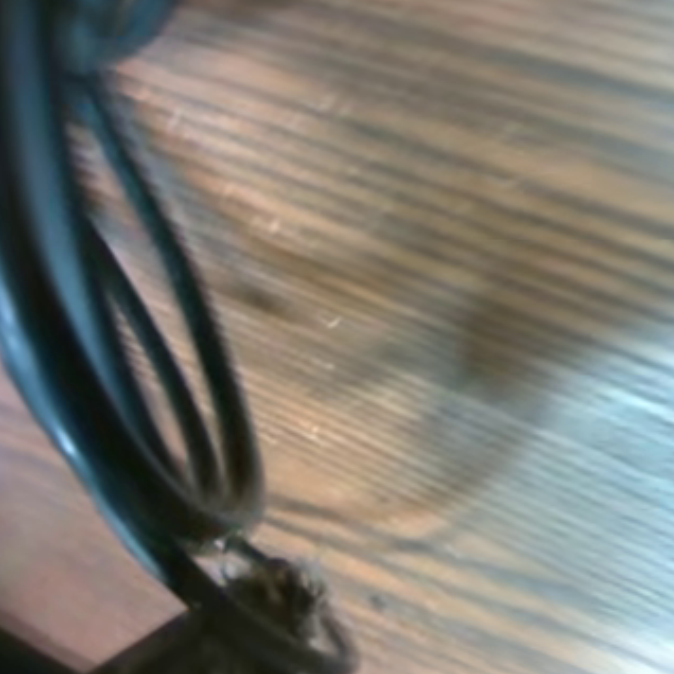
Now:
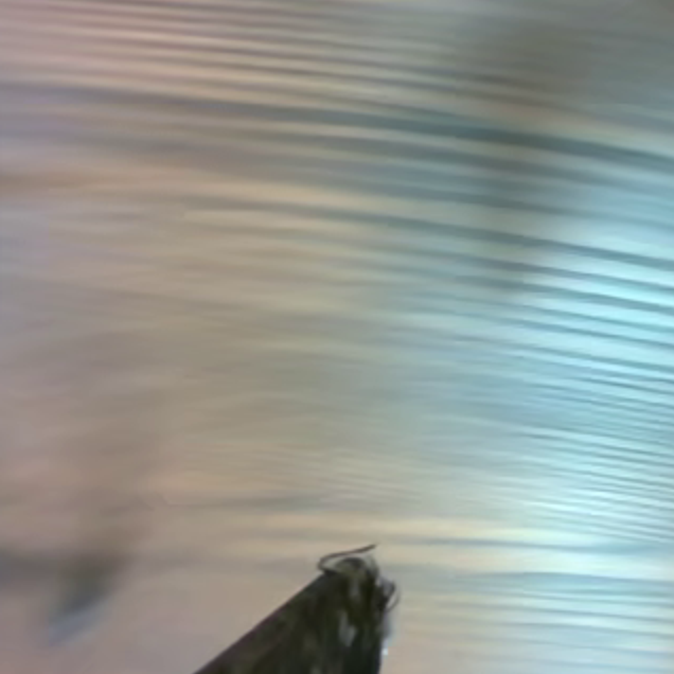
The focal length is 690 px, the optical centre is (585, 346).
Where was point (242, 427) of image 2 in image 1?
[520, 488]
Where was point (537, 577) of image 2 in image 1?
out of view
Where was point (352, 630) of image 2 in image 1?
on the gripper
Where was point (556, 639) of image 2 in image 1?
out of view
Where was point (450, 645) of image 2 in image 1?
out of view
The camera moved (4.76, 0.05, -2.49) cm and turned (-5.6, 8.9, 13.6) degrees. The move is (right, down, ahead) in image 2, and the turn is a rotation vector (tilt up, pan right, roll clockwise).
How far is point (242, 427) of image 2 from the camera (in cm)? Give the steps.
In image 1: (520, 488)
Lens distortion: small
Corrected for the turn = (520, 488) rotated by (5.6, -8.9, -13.6) degrees = (440, 446)
Disparity in x = 440 - 242 = 198 px
Pixels from centre = 440 - 585 = -145 px
Depth = (focal length · move right - pixels from centre · move ahead) / disparity = (690 · 4.76 - (-145) · (-2.49)) / 198 = (3284.4 - 361.05) / 198 = 2923.35 / 198 = 14.8 cm
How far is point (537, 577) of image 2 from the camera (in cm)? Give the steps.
In image 1: out of view, so can't triangulate
Depth by eye ≈ 16.9 cm
